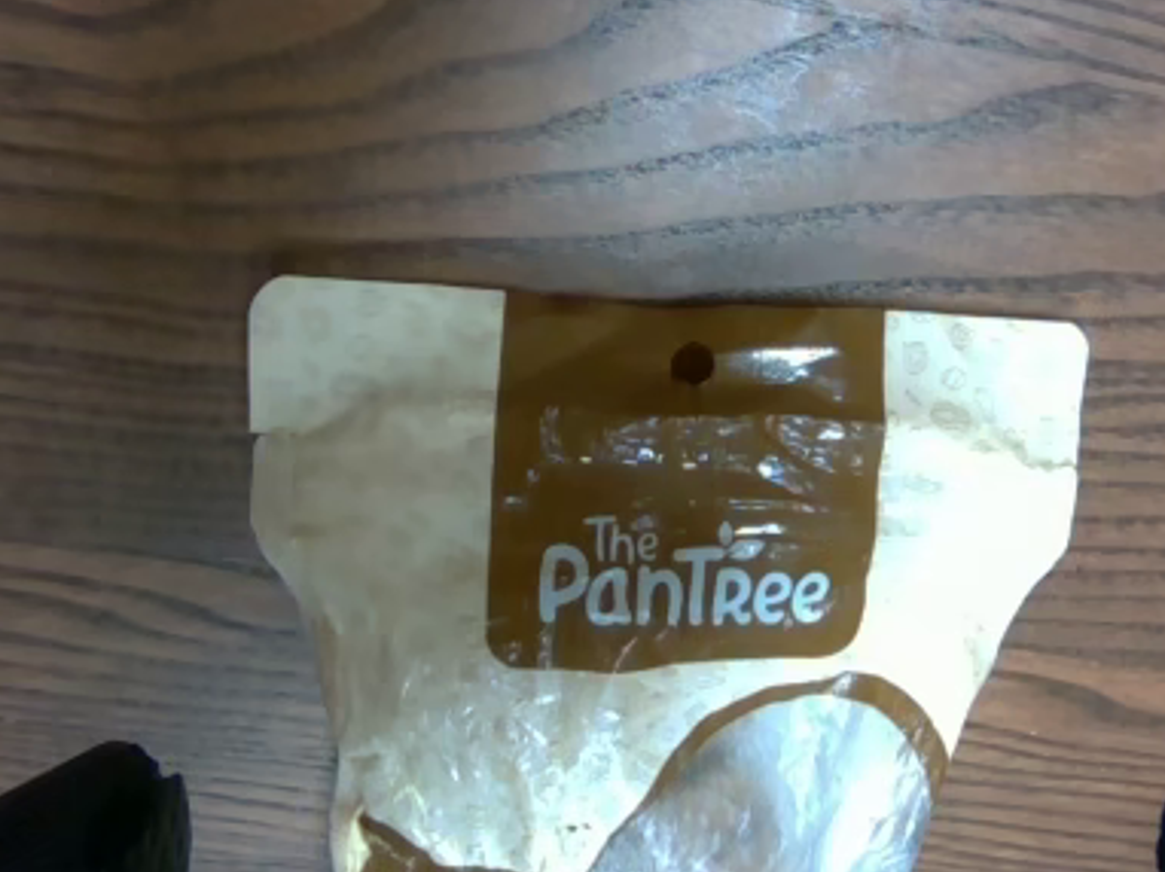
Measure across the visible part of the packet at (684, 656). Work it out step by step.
Real size ≈ 13.5 cm
Opposite edges: (314, 638), (987, 671)
Apparent size = √((987 - 314)² + (671 - 638)²) = 674 px
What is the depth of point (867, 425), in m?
0.179
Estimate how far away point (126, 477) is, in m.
0.189
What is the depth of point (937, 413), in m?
0.183
